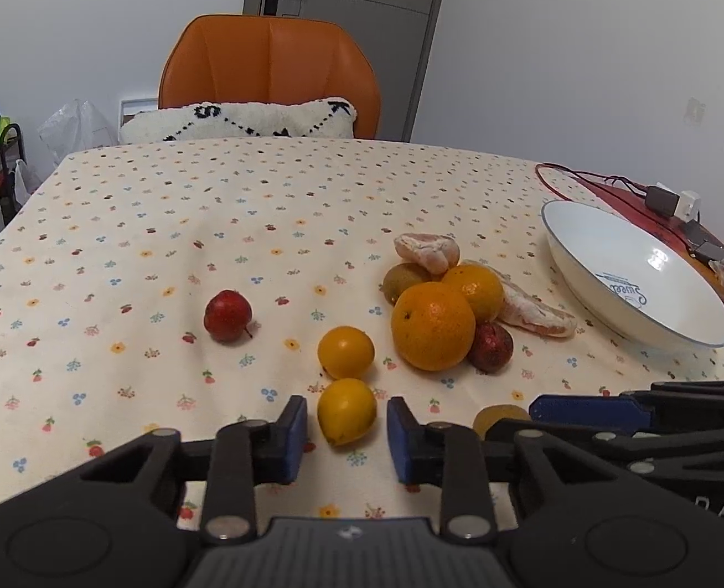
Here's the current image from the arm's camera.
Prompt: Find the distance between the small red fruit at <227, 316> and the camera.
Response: 7.3 inches

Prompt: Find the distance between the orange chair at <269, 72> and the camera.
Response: 31.5 inches

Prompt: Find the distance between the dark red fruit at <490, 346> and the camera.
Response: 8.0 inches

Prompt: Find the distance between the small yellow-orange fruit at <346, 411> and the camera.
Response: 6.1 inches

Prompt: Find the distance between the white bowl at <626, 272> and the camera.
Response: 13.4 inches

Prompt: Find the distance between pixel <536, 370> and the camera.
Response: 8.6 inches

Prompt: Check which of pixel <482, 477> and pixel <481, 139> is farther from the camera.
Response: Pixel <481, 139>

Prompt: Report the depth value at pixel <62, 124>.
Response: 44.4 inches

